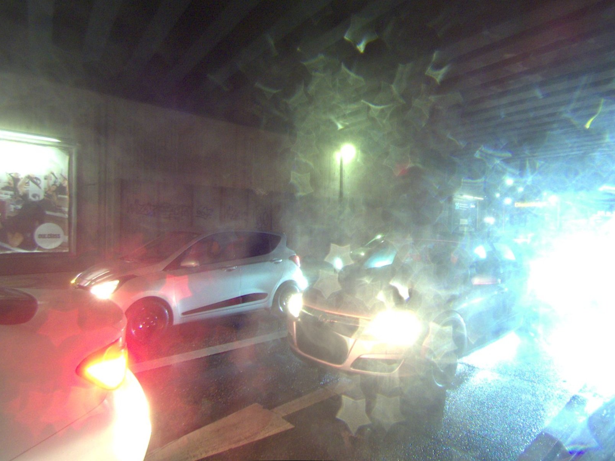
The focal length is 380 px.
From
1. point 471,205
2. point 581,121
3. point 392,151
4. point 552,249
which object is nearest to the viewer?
point 552,249

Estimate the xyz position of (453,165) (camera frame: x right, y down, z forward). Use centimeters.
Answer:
(934, -397, 2468)

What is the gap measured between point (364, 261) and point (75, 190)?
8.06 m

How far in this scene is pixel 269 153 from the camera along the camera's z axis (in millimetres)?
13882

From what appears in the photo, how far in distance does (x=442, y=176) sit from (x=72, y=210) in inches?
771

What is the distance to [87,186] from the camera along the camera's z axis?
9.77 meters

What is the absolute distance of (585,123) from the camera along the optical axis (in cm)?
1436

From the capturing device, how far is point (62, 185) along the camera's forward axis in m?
9.29

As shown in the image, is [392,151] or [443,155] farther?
[443,155]

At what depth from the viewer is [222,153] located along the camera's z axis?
12.6 metres

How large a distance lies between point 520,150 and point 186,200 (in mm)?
16631

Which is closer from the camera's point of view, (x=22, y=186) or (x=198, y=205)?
(x=22, y=186)

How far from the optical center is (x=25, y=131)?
27.2 feet

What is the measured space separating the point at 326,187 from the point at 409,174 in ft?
21.7

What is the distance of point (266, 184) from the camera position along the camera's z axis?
13.8m

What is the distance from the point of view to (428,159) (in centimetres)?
2246

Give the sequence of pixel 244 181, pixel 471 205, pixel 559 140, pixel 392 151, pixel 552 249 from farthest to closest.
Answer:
pixel 471 205 > pixel 392 151 > pixel 559 140 > pixel 244 181 > pixel 552 249

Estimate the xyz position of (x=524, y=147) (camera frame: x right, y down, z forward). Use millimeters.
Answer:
(10596, -3926, 18984)

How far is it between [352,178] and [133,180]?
9601mm

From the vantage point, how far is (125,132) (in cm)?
1040

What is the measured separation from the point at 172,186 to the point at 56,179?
302 centimetres

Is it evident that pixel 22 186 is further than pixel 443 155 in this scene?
No

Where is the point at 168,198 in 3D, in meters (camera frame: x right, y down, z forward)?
(-4.17, -0.93, 11.35)
